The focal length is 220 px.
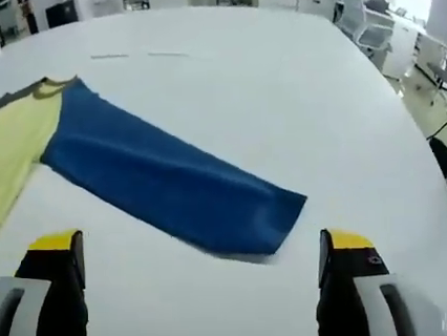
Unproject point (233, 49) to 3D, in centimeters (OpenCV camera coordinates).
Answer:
(2.6, -25.6, 43.6)

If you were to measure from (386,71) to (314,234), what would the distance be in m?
2.77

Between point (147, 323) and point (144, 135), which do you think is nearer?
point (147, 323)

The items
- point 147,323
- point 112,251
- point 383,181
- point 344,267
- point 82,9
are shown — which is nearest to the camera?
point 344,267

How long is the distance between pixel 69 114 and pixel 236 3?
476.7 centimetres

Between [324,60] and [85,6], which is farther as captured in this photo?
[85,6]

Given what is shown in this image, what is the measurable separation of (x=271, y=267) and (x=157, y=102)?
264 millimetres

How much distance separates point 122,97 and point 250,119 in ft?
0.68

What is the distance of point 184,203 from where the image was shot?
0.659 ft

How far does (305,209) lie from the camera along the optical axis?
19.8cm

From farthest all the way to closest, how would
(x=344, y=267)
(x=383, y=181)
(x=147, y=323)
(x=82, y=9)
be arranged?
(x=82, y=9)
(x=383, y=181)
(x=147, y=323)
(x=344, y=267)

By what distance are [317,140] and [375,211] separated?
114 mm

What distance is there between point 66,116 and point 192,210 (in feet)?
0.87

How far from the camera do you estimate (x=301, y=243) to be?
177 mm

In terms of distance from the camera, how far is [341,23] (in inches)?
64.29

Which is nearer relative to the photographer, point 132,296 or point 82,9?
point 132,296

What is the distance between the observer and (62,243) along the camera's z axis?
3.06 inches

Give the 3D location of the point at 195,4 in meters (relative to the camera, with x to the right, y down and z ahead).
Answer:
(-0.306, -2.006, 2.192)

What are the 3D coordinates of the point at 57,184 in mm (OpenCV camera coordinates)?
(-192, 26, 207)

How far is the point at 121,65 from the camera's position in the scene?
1.309 ft

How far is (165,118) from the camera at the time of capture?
0.924 feet

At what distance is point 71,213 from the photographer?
7.31 inches

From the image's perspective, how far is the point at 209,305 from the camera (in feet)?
0.48
